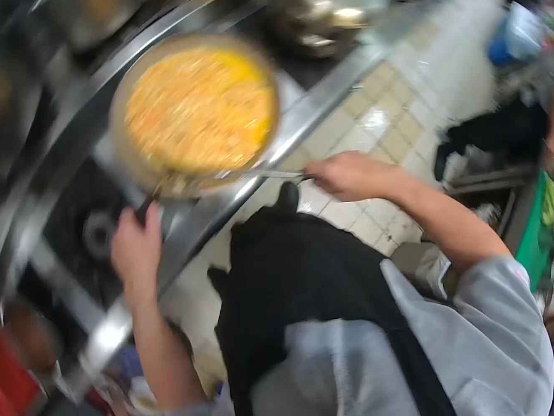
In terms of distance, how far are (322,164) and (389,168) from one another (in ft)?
0.351

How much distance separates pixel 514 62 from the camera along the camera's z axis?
145.8 cm

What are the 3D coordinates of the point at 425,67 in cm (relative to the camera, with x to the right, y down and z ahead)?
(115.9, -111.3, 156.8)

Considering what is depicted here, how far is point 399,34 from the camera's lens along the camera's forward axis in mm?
1504

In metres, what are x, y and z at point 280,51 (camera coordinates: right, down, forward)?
(0.000, -0.417, 0.600)

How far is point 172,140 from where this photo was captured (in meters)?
0.492

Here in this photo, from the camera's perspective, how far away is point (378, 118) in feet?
5.056

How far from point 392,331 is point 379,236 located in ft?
4.603

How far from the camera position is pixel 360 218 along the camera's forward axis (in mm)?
1515

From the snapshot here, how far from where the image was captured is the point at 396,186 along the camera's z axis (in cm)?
33.5

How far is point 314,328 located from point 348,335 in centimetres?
3.3

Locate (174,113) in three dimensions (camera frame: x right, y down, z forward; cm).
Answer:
(-22.0, -19.0, 48.2)

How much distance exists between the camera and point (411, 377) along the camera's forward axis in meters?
0.156

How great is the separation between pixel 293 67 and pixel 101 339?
0.934 metres

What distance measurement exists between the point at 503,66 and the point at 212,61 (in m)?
2.714

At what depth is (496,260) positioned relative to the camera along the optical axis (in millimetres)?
245

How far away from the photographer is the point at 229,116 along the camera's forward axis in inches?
20.22

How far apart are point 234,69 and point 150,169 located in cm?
28.5
